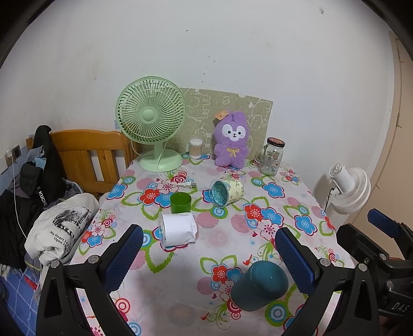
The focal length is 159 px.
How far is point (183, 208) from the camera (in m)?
0.366
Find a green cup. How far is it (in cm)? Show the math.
Pixel: (180, 203)
Edges: (170, 203), (191, 202)
Size in pixels = √((191 - 170)² + (203 - 202)²) = 21 px
Actual size ≈ 5.2 cm
Depth = focal length · actual size / size in pixels = 159 · 5.2 / 21 = 39.4 cm
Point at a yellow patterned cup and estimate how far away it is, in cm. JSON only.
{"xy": [226, 192], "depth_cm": 42.0}
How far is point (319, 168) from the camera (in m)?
0.763
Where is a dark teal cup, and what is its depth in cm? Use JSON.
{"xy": [259, 286], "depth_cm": 15.7}
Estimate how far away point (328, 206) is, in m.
0.702
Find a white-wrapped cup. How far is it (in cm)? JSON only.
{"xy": [178, 230], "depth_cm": 28.0}
